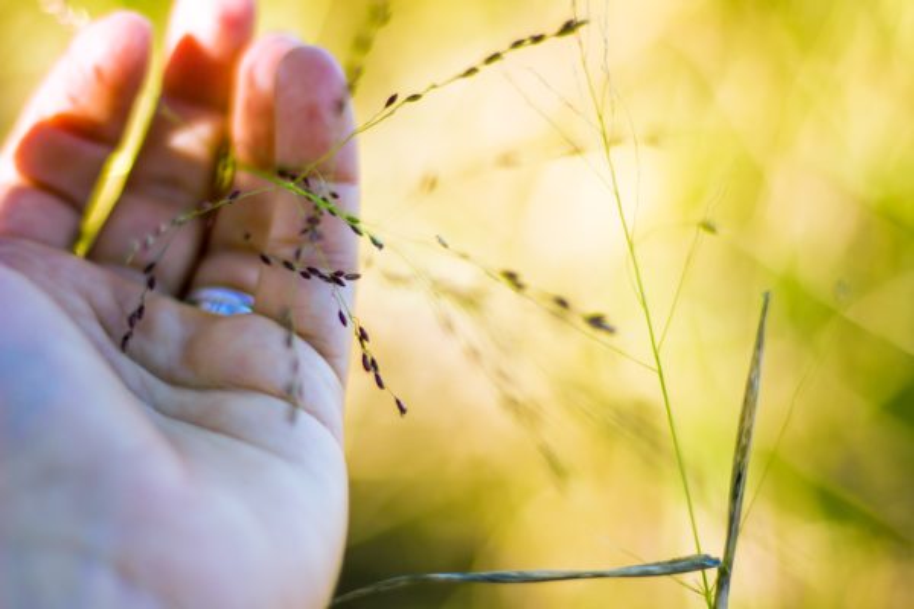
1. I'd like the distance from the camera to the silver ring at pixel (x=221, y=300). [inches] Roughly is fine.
Somewhere near 11 inches.
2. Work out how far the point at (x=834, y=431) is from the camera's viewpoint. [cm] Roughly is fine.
It's roughly 29 centimeters from the lens.
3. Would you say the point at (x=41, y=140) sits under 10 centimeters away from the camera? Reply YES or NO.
NO
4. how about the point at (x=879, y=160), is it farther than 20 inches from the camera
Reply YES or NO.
NO
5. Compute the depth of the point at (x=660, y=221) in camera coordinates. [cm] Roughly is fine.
I'd say 30 centimeters.
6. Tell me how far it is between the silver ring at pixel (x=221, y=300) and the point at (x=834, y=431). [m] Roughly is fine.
I get 0.13 meters.
